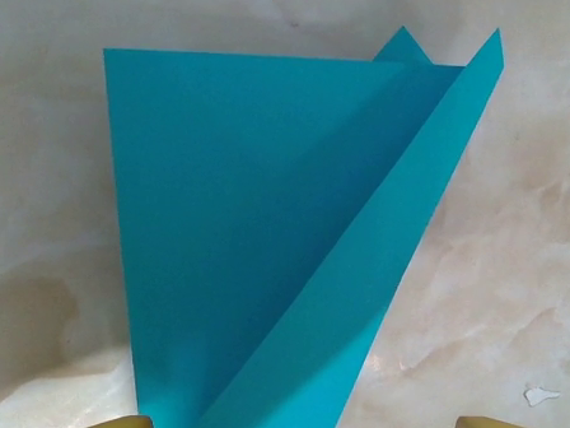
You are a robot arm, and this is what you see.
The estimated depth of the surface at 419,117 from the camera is 10.8 centimeters.
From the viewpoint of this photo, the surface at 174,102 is 9.4 centimeters away.
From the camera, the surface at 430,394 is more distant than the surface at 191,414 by 3.9 centimeters.
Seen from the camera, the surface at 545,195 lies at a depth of 15.0 centimeters.
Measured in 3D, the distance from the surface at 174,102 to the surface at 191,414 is 6.5 centimeters.
